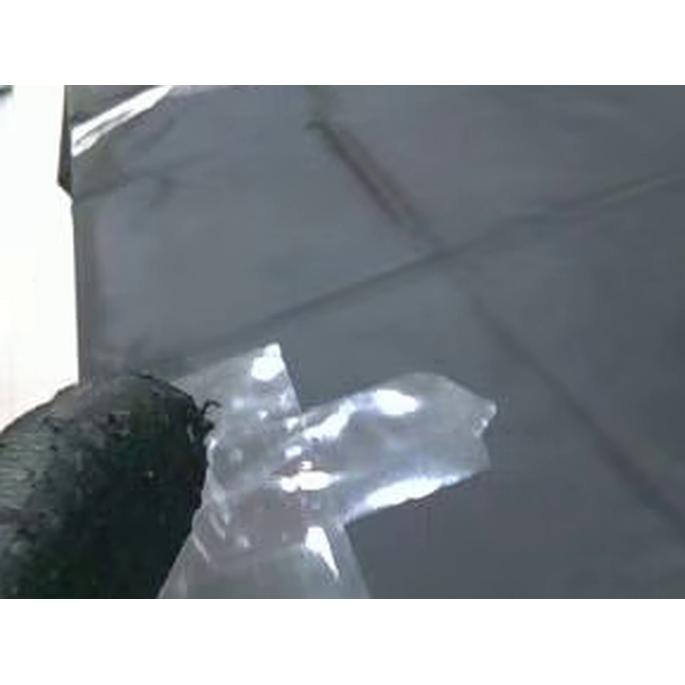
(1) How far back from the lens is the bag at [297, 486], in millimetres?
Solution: 285 mm
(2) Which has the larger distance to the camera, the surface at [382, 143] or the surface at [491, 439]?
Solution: the surface at [382, 143]
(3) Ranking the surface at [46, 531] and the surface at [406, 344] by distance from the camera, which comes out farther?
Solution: the surface at [406, 344]
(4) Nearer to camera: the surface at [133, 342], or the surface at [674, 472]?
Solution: the surface at [674, 472]
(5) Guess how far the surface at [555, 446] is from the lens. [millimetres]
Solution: 274 mm
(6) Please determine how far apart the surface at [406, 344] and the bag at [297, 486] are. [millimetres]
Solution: 72 mm
